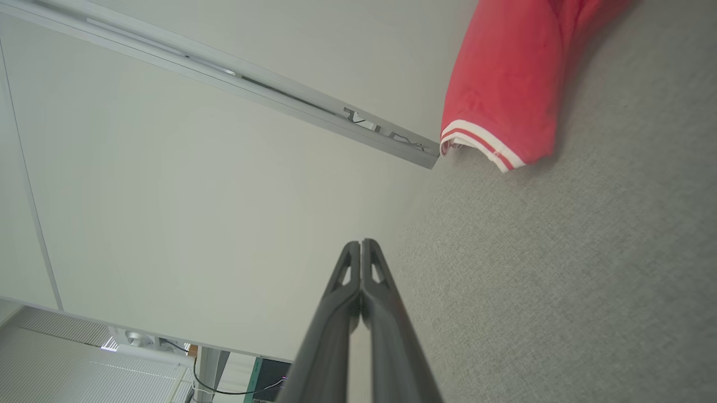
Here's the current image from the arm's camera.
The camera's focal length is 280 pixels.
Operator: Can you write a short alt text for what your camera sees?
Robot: A closed gripper points toward a grey surface beside a white panel, with striped red fabric nearby.
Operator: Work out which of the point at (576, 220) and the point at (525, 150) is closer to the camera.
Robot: the point at (576, 220)
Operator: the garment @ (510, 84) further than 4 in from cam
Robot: yes
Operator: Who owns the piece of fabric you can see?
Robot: Can't tell from the photo
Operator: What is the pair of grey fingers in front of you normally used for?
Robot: Gripping and picking up objects
